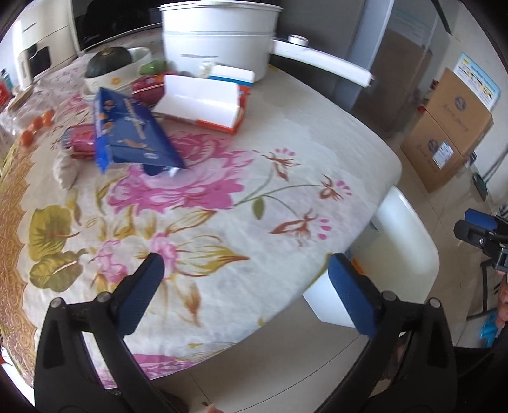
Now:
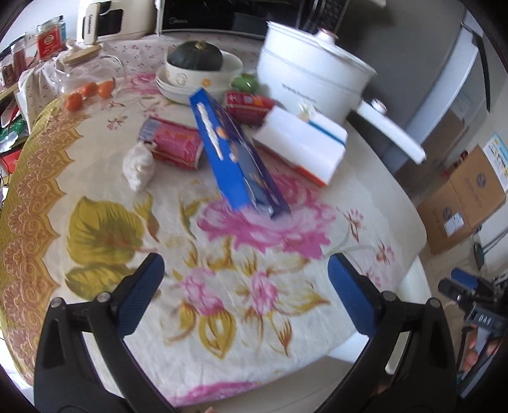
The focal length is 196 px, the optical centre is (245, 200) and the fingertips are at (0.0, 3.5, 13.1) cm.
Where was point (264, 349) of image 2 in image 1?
[171, 317]
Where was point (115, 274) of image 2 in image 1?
[55, 260]
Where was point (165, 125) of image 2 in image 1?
[76, 129]
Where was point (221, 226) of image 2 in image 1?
[126, 198]
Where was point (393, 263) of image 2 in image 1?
[349, 198]
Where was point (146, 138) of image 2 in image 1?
[66, 145]
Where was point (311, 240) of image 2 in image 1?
[217, 190]
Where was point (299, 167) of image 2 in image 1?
[199, 122]
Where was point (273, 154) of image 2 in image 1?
[175, 119]
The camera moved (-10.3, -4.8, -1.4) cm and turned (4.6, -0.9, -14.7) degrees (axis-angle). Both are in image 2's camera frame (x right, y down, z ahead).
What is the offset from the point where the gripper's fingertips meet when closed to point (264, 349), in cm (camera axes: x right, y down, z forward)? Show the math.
Match in image 1: (171, 317)
Lens distortion: too large to triangulate
Depth ≈ 14.3 cm
Right of the camera ≈ 1.8 cm
Down from the camera ≈ 13.9 cm
From the fingertips = (right, down, depth) - fingertips = (1.8, 13.9, 14.3) - (0.0, 3.5, 13.1) = (1.8, 10.4, 1.2) cm
Would closing now pinch that exact spot? no
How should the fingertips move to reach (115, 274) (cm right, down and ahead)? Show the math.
Match in image 1: (55, 260)
Lens distortion: too large to triangulate
Depth ≈ 15.0 cm
Right of the camera ≈ -12.7 cm
Down from the camera ≈ 7.2 cm
From the fingertips = (right, down, depth) - fingertips = (-12.7, 7.2, 15.0) - (0.0, 3.5, 13.1) = (-12.7, 3.7, 1.9) cm
Would closing now pinch that exact spot? no
